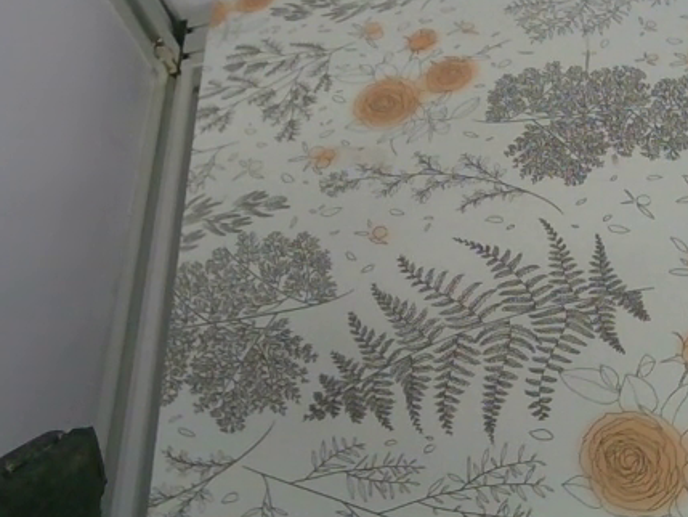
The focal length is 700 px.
The floral tablecloth seen at (563,201) sits 335 mm from the camera.
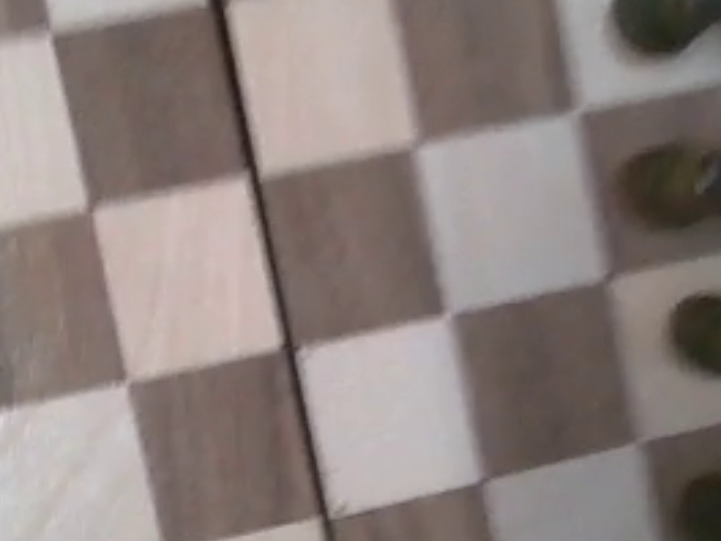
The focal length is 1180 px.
Point (490,83) sits 209 mm from the camera.
